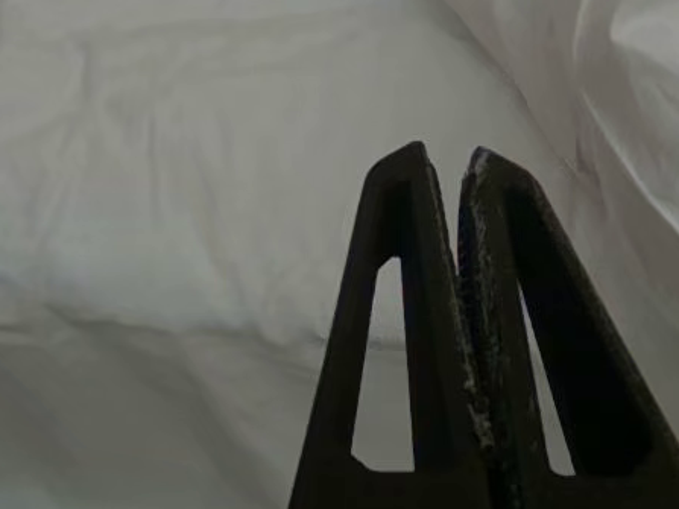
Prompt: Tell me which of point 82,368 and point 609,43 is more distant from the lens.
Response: point 82,368

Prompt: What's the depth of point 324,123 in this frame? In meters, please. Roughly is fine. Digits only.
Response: 0.48

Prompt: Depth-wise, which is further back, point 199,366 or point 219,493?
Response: point 219,493

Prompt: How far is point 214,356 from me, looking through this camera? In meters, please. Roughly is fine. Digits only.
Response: 0.45

